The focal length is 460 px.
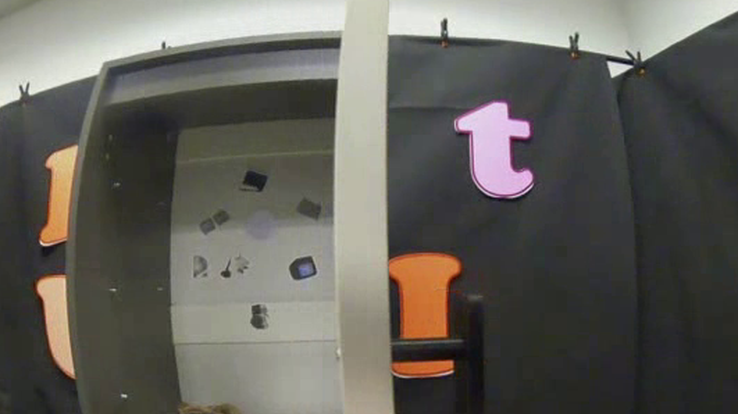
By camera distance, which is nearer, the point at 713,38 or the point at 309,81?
the point at 309,81

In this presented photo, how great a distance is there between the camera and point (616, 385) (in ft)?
2.647

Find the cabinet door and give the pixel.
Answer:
(367, 204)

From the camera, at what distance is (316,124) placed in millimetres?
833

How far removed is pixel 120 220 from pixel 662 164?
1.063 m

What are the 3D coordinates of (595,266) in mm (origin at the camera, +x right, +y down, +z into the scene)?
(484, 128, 887)

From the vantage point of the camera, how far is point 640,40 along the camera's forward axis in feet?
4.085

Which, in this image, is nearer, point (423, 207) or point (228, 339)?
point (228, 339)

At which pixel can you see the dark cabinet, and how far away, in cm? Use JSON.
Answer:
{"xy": [121, 260], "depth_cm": 57.4}

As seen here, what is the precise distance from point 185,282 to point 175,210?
0.149m

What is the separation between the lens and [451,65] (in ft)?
3.396

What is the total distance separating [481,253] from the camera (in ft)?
2.986

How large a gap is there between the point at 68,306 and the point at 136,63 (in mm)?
362

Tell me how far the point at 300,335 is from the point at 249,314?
0.321ft

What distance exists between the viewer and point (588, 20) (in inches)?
50.48

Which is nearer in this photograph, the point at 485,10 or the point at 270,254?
the point at 270,254

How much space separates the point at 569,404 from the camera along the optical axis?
31.71 inches

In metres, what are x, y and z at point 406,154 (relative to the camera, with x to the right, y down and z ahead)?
(0.076, -0.130, 0.970)

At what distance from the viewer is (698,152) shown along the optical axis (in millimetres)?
822
